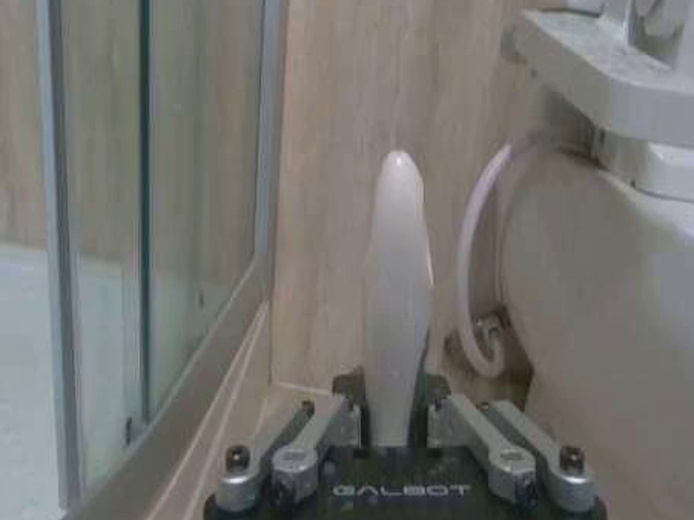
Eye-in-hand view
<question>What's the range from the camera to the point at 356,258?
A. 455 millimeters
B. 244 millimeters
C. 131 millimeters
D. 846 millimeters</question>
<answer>D</answer>
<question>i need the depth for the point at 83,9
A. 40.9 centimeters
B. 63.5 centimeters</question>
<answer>A</answer>
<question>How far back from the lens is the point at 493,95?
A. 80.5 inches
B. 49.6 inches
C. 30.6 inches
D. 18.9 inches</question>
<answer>C</answer>
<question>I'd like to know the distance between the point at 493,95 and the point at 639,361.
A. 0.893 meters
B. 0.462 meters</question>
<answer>B</answer>
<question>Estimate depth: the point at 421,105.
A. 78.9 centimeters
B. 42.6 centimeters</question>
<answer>A</answer>
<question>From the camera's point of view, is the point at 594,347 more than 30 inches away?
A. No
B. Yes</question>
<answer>A</answer>
